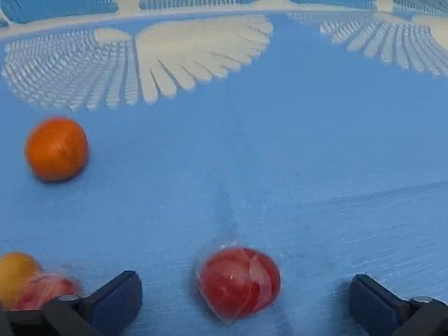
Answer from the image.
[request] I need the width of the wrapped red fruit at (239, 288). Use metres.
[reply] 0.031 m wide.
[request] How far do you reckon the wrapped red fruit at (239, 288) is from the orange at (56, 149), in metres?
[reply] About 0.125 m apart.
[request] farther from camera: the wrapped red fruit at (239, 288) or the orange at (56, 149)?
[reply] The orange lies farther out.
